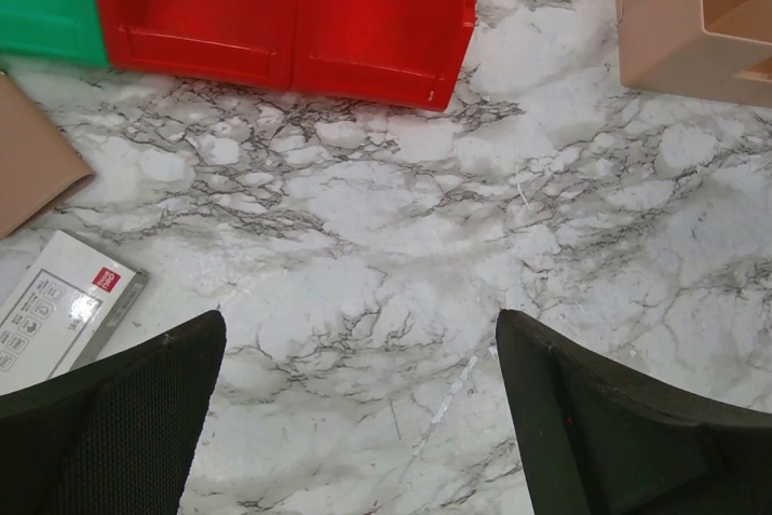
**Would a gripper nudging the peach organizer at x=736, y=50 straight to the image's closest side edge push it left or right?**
right

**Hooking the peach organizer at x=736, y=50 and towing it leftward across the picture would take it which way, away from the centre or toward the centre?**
toward the centre

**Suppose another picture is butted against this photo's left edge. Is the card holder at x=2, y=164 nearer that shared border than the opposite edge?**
yes

